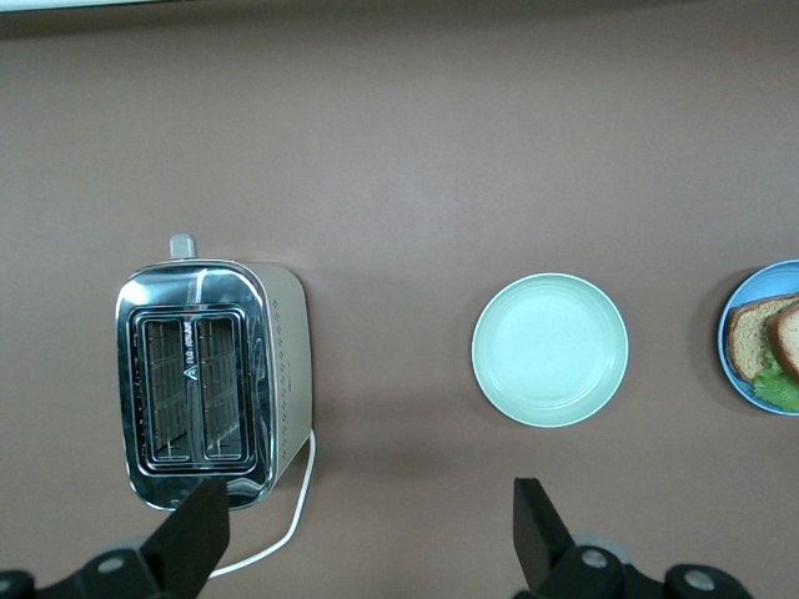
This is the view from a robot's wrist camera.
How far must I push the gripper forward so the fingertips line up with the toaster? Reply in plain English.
The toaster lies ahead of the gripper tips, along the gripper axis, by 32.2 cm.
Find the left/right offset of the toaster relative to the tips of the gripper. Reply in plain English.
For the fingers to line up with the toaster, the hand should shift 18.0 cm to the left.
